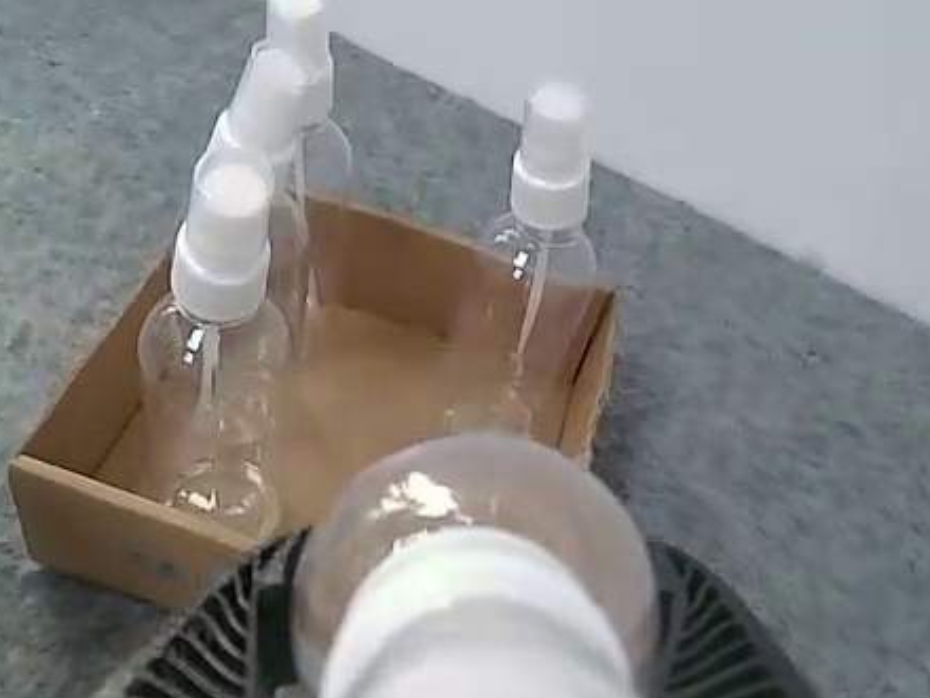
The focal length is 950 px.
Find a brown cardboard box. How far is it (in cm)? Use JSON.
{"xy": [368, 386], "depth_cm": 37.6}
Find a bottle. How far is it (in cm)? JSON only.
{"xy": [214, 343], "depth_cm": 24.6}
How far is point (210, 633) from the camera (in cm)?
10.6
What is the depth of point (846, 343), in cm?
45.7
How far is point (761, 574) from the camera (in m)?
0.356
